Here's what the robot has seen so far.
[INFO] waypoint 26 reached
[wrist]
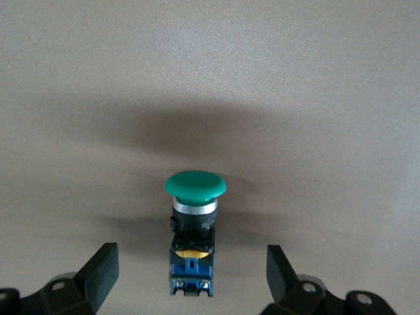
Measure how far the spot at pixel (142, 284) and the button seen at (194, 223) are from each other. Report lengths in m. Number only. 0.089
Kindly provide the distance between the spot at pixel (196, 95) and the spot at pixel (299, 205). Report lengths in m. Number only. 0.108
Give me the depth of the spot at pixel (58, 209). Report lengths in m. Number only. 0.187
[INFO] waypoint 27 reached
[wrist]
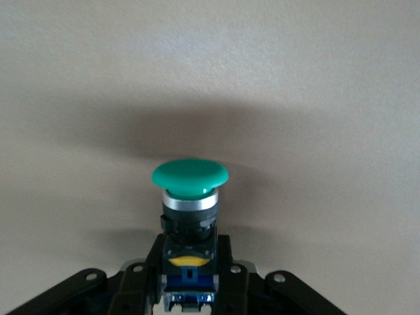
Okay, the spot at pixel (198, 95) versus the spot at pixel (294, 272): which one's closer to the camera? spot at pixel (198, 95)
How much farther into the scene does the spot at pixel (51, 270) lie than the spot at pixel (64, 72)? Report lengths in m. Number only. 0.032
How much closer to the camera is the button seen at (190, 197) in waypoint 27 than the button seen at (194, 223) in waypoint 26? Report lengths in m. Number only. 0.034
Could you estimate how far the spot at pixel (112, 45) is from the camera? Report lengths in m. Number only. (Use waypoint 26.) 0.159
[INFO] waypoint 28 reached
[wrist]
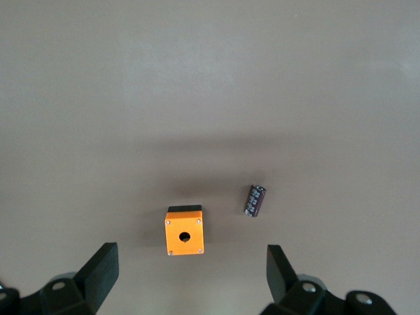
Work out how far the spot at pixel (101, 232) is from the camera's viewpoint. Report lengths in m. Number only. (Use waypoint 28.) 0.548
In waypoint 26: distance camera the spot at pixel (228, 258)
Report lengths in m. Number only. 0.197
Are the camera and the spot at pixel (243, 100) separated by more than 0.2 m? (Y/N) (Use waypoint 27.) N.
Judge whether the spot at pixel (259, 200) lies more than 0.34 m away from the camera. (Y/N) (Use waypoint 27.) N.
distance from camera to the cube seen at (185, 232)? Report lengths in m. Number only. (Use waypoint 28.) 0.501
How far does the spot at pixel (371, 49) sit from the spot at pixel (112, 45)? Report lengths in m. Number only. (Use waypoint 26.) 0.163
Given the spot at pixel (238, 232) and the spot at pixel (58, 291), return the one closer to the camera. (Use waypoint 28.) spot at pixel (58, 291)
